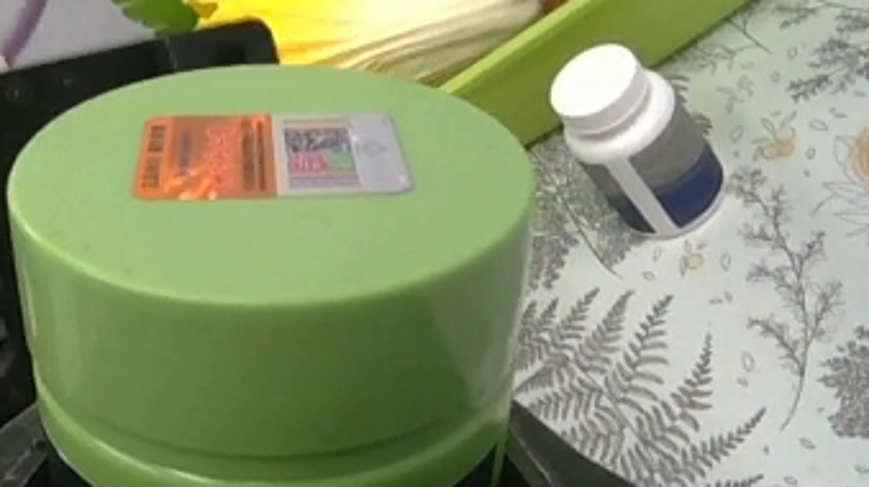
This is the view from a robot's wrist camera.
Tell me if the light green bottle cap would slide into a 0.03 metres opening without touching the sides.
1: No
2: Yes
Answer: 1
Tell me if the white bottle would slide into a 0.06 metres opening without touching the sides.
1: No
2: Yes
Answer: 2
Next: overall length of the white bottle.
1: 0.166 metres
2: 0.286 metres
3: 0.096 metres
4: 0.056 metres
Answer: 3
